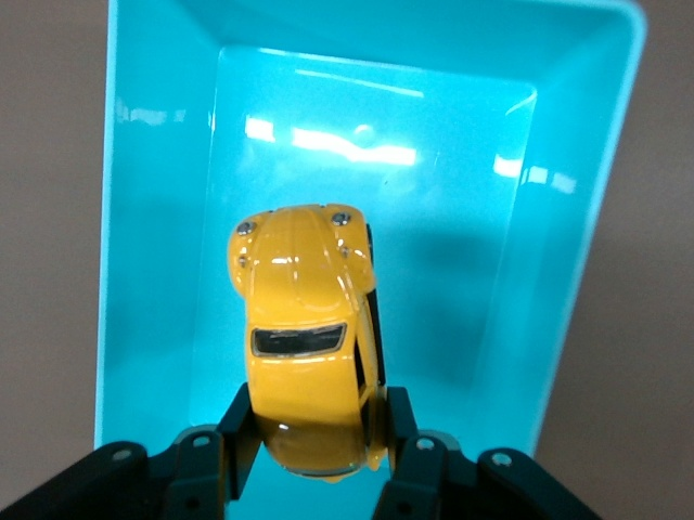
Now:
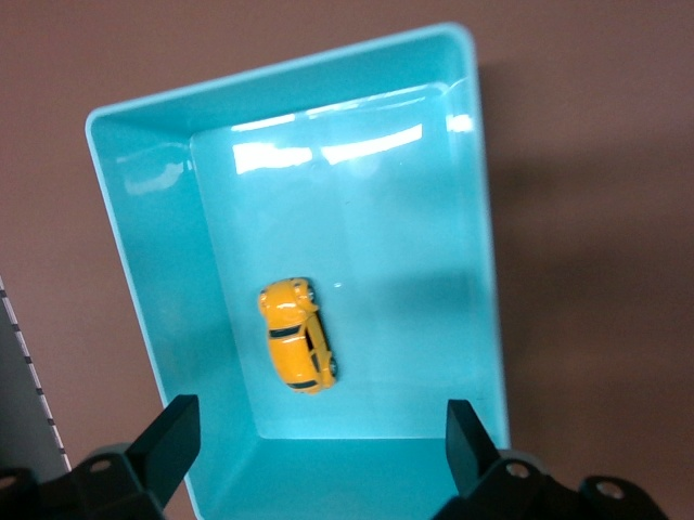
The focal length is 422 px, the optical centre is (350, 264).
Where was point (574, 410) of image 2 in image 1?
hidden
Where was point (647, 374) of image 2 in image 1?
[628, 453]
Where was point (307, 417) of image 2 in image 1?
hidden
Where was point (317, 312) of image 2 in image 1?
hidden
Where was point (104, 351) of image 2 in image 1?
[16, 273]
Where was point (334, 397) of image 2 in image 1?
hidden
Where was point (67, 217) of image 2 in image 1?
[23, 93]
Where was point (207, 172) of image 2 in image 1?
[229, 100]
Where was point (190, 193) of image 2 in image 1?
[202, 115]
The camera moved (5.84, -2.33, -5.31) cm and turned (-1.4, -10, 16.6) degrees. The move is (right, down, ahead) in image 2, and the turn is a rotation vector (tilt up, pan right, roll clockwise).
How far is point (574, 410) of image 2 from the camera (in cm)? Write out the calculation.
In image 1: hidden, so can't triangulate
Estimated depth ~ 34.6 cm
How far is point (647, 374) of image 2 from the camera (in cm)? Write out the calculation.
In image 1: (628, 453)
Lens distortion: small
With the camera's turn undone = (628, 453) rotated by (1.4, 10, -16.6) degrees = (795, 358)
Disparity in x = 795 - 647 = 148 px
Pixels from centre = 795 - 350 = 445 px
Depth = (focal length * move right - pixels from centre * move ahead) / disparity = (422 * 5.84 - 445 * (-5.31)) / 148 = (2464.48 - (-2362.95)) / 148 = 4827.43 / 148 = 32.6 cm
